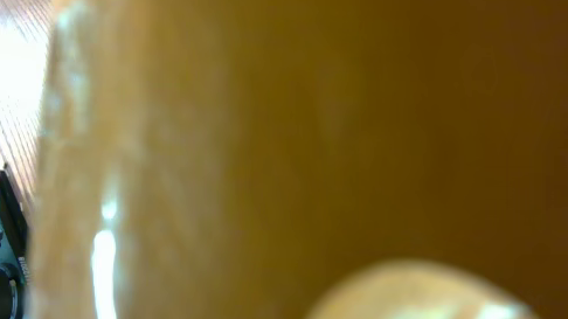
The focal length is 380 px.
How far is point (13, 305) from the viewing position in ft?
1.130

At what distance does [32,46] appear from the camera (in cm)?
44.3

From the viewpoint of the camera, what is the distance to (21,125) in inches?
17.00

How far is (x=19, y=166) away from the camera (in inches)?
16.61

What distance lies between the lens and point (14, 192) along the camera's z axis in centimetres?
41.8

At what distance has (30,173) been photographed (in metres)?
0.411
